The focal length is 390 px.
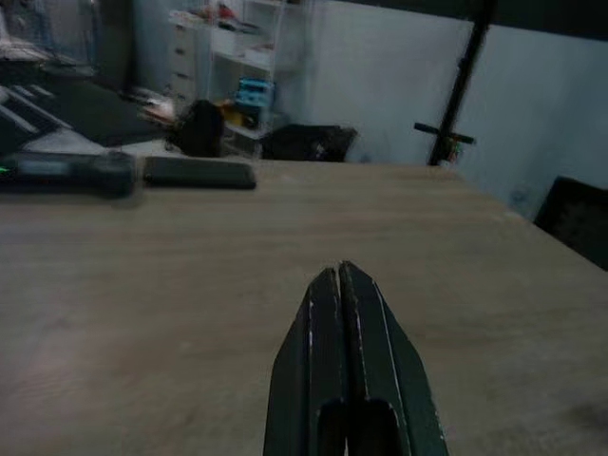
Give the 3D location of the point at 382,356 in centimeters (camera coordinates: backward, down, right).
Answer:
(-7.4, 2.4, 1.4)

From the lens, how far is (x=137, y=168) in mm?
502

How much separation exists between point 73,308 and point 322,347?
11.14 inches

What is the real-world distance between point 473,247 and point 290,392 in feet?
1.457

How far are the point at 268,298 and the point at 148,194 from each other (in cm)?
23.1

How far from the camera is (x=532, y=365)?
1.007 feet

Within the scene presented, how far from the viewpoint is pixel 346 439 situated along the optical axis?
0.227ft

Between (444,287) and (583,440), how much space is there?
15.8 centimetres

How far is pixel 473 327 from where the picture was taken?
33.8 centimetres

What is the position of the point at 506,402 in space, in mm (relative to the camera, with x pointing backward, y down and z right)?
(-272, 122, 139)

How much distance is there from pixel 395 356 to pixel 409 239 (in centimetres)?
40.1

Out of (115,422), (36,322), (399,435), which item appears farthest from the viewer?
(36,322)

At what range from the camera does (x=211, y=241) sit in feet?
1.300

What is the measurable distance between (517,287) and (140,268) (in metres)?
0.370

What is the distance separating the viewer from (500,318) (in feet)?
1.156

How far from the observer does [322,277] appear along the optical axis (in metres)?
0.099

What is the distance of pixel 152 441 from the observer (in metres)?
0.214

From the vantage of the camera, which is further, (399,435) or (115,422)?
(115,422)

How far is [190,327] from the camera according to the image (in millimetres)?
291

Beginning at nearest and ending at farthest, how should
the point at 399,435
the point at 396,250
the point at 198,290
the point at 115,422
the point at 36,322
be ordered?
the point at 399,435 → the point at 115,422 → the point at 36,322 → the point at 198,290 → the point at 396,250

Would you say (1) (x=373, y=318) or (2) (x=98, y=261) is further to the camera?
(2) (x=98, y=261)

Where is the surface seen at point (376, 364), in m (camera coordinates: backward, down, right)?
(-0.072, 0.025, 0.013)

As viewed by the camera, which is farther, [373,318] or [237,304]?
[237,304]
